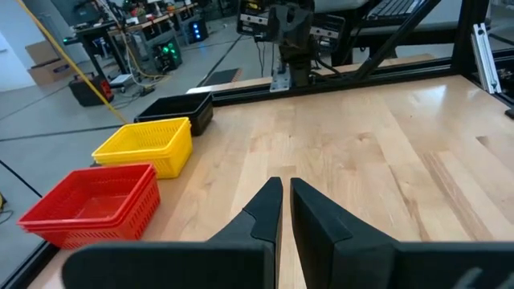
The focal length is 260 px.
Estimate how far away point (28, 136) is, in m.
3.201
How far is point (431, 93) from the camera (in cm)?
54.7
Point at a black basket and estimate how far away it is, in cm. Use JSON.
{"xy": [169, 107], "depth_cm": 65.8}
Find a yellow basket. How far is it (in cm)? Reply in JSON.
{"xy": [152, 141], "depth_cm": 54.6}
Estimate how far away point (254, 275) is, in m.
0.037
